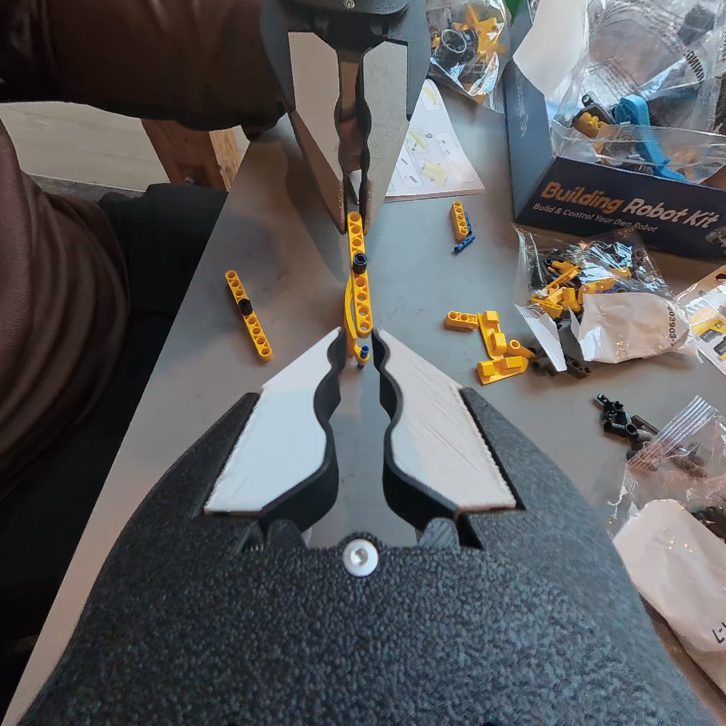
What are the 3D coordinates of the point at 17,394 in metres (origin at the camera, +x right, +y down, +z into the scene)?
(-0.238, 0.022, 0.210)

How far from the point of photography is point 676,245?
0.886 feet

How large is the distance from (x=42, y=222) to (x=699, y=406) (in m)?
0.489

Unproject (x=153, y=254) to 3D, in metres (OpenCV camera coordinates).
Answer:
(-0.230, -0.119, 0.335)

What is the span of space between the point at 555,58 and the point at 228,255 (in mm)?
295

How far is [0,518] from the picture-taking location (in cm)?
21.9

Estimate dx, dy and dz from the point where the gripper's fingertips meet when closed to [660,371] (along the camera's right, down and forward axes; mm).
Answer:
(220, 20, 72)

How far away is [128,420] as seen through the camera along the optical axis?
26.2 cm

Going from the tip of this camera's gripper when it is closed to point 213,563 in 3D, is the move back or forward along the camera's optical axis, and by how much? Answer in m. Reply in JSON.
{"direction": "back", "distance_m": 0.099}

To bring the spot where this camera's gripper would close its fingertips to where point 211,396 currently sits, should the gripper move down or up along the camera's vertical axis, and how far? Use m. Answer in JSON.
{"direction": "down", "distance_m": 0.034}

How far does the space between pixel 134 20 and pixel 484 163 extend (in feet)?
0.998

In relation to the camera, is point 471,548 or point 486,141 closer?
point 471,548

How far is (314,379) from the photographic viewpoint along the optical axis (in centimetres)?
10.1

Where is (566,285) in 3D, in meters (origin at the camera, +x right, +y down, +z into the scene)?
(0.162, -0.061, 0.242)

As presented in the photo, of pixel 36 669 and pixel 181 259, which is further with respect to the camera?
pixel 181 259

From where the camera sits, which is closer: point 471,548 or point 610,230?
point 471,548

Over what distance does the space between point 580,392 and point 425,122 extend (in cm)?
29.9

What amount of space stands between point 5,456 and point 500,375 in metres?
0.352

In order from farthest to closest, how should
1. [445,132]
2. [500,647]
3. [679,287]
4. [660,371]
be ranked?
[445,132], [679,287], [660,371], [500,647]

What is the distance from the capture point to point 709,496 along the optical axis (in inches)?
7.26

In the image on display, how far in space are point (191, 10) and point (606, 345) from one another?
1.209ft

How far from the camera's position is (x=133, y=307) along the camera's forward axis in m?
0.311

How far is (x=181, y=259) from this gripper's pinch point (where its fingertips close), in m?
0.295

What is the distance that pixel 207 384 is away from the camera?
0.184m

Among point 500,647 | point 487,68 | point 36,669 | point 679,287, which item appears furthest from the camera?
point 487,68

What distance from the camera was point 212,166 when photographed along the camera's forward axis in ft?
3.088

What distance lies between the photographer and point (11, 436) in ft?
0.696
